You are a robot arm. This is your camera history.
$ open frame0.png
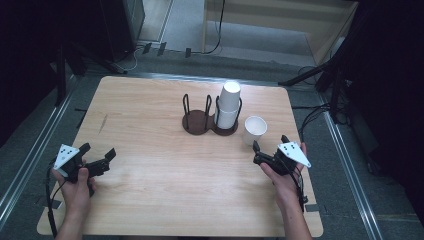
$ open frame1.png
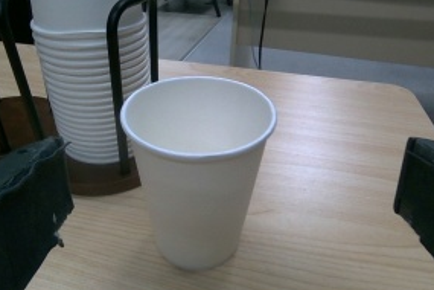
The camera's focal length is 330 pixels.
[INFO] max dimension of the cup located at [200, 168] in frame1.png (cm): 10
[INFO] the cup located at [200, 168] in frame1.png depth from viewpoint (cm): 14
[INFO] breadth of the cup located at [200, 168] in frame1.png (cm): 6
